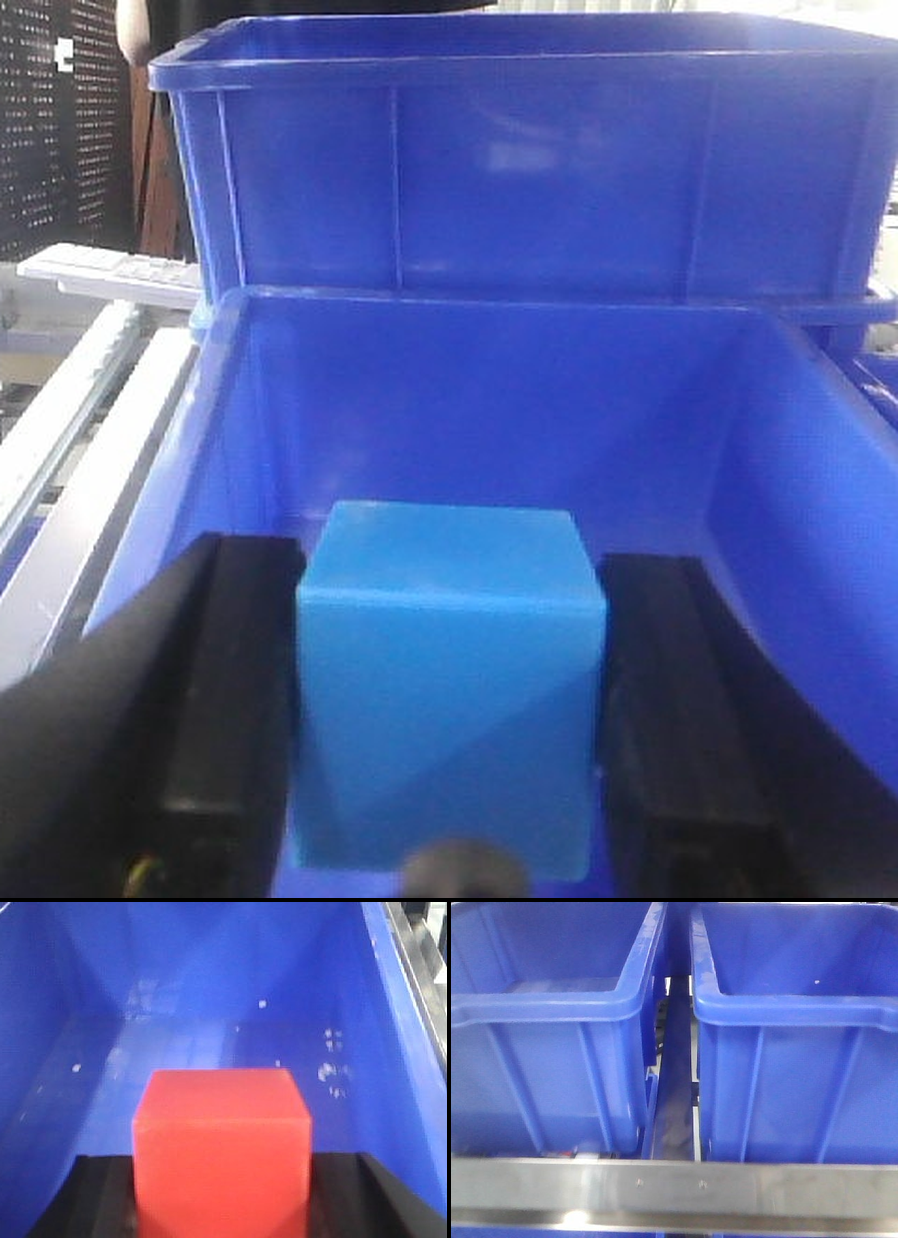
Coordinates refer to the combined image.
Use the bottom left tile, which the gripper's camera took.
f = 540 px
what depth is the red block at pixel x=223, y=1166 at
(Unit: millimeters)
106
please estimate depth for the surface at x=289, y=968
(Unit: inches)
23.2
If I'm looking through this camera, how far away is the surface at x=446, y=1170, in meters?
0.253
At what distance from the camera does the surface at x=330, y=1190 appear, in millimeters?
102
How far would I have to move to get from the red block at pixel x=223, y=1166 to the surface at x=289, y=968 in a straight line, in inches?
19.9
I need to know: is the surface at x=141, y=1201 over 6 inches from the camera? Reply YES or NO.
NO
